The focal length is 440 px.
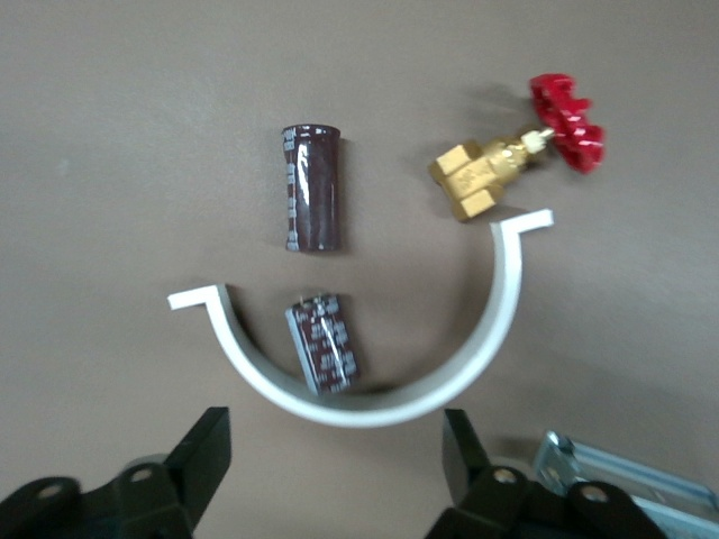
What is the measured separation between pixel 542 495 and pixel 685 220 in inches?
7.95

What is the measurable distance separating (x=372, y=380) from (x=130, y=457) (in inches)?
5.94

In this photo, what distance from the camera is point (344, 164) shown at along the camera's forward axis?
237mm

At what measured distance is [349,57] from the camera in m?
0.230

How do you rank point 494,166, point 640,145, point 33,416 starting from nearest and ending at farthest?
point 494,166
point 640,145
point 33,416

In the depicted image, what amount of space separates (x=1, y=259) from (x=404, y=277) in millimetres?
228

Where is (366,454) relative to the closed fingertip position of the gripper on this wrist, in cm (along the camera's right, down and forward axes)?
(1.2, 4.3, 8.9)

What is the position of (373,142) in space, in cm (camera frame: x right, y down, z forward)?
(0.6, -7.2, 23.5)

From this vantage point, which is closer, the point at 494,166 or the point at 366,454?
the point at 494,166

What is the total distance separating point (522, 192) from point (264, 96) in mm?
149

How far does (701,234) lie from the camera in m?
0.237

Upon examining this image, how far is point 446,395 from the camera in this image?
0.742 feet

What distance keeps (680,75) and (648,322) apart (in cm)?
13.3

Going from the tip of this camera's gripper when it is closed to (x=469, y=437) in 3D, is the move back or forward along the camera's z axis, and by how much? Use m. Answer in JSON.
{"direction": "back", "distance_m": 0.032}

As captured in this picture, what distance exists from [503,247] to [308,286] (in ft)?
0.350

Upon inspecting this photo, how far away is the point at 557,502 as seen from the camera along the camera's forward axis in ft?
0.347

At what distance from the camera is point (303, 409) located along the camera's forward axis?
0.228 metres

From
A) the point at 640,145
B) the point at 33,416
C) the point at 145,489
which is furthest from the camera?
the point at 33,416

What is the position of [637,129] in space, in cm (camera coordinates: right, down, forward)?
(14.7, -7.8, 23.2)

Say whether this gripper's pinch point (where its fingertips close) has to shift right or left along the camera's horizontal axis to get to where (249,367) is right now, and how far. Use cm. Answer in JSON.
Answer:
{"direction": "left", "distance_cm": 4.9}

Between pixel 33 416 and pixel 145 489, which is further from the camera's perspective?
pixel 33 416

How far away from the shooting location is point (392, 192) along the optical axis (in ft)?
0.780

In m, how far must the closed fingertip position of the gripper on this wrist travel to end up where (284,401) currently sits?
0.070

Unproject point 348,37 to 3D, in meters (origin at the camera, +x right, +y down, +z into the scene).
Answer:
(-0.008, -0.125, 0.229)

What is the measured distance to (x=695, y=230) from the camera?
0.237 metres

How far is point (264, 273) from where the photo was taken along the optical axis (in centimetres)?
24.4
